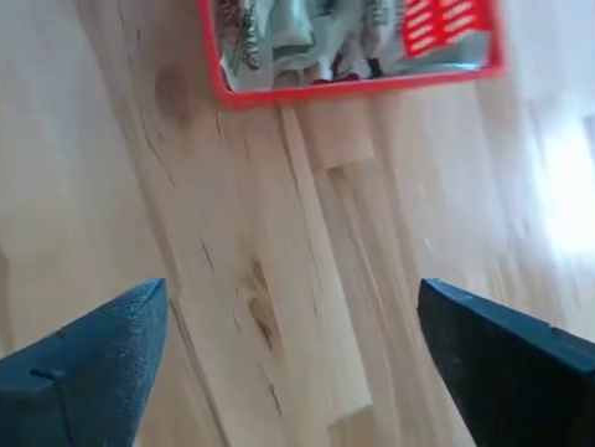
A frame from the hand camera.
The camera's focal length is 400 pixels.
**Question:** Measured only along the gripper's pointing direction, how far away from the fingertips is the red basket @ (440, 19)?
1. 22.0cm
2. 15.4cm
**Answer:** 2

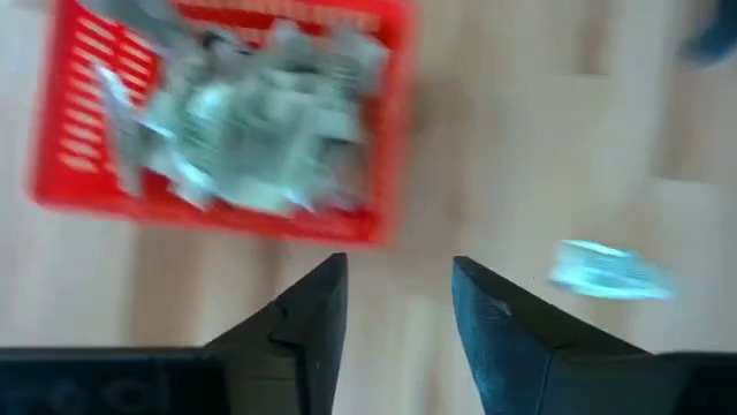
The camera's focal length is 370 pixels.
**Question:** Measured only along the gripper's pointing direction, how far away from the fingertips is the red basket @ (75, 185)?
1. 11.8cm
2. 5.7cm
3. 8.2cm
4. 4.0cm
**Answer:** 2

